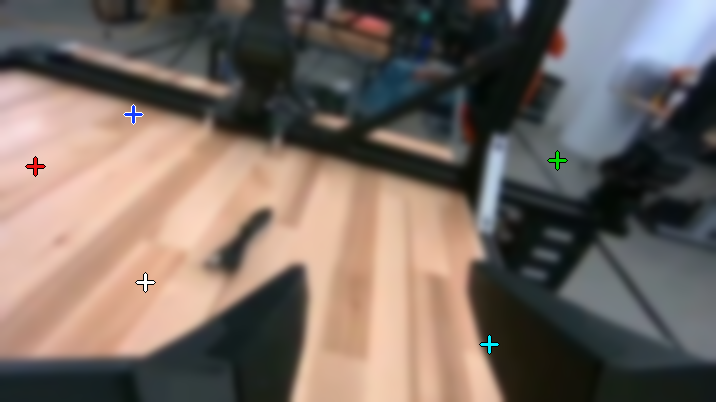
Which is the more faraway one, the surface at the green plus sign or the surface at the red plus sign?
Farther: the surface at the green plus sign
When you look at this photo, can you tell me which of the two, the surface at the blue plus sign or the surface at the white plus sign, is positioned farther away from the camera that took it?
That would be the surface at the blue plus sign.
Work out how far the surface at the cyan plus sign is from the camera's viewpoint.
Somewhere near 9 cm.
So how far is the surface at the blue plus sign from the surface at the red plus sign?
Close to 19 cm.
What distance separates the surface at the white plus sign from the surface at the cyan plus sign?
Looks like 31 cm.
